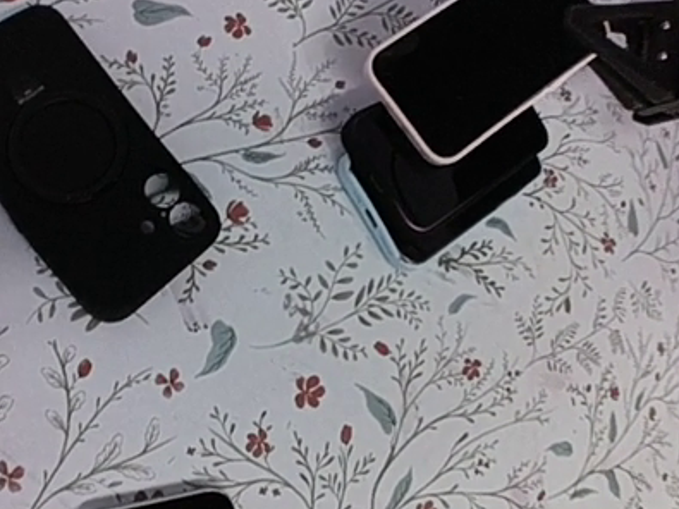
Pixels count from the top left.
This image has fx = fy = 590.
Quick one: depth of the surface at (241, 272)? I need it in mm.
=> 277 millimeters
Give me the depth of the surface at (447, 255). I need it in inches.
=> 13.4 inches
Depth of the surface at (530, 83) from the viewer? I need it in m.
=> 0.314 meters
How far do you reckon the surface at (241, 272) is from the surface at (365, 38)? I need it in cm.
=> 17.3 centimeters
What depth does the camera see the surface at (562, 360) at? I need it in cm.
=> 37.0 centimeters
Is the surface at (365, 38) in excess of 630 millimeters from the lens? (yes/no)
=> No
